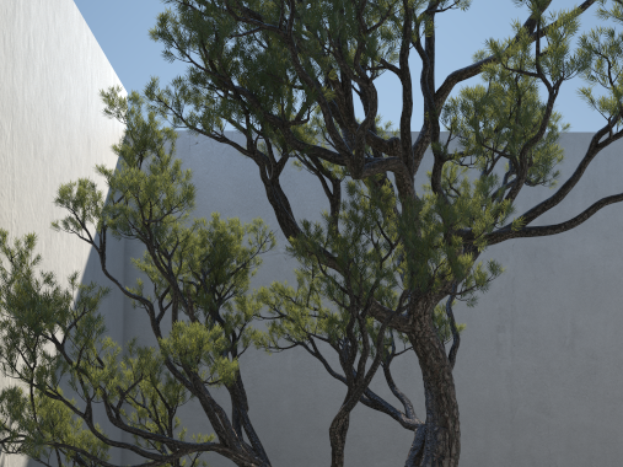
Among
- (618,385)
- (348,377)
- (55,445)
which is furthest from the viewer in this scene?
(618,385)

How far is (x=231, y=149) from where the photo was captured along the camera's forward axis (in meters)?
7.28

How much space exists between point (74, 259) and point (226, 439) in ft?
6.85

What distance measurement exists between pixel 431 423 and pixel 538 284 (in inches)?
125

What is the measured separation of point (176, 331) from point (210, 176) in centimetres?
377

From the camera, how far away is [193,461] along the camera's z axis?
4.44 meters

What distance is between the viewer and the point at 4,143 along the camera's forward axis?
4.32m

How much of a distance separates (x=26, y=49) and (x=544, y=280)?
3827mm

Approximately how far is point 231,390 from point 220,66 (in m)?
1.40

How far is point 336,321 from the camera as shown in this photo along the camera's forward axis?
3757 mm

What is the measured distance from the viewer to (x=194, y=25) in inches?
136

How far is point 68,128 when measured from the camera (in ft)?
18.0

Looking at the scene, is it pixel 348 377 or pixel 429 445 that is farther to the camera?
pixel 429 445

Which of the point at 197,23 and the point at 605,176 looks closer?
the point at 197,23

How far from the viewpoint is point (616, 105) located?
339 centimetres

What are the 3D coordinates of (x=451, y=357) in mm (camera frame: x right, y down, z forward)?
(564, 497, 4393)

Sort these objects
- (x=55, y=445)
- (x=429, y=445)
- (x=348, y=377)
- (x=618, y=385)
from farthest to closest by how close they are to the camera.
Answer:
(x=618, y=385)
(x=429, y=445)
(x=348, y=377)
(x=55, y=445)

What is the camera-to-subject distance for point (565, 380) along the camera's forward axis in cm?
707

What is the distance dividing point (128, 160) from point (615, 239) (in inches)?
158

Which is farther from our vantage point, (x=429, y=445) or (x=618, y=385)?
(x=618, y=385)

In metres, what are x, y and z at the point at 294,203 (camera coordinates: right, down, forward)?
(-0.12, -0.19, 7.23)

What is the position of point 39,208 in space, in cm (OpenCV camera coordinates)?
(-121, -11, 487)

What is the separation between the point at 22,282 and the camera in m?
3.16
